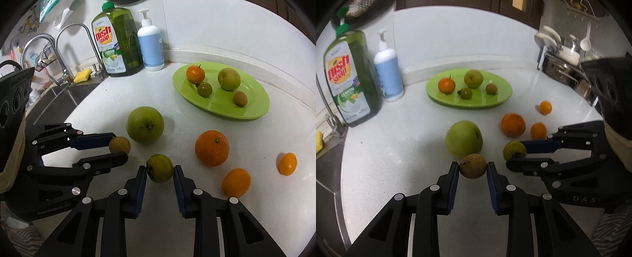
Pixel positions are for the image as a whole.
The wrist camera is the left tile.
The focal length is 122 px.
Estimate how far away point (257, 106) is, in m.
0.17
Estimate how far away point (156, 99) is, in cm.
22.8
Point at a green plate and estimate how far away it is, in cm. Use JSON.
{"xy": [254, 110], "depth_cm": 16.1}
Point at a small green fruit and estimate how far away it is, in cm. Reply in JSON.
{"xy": [160, 168], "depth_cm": 10.7}
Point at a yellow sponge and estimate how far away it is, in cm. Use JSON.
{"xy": [83, 76], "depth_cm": 40.5}
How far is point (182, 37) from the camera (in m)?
0.27
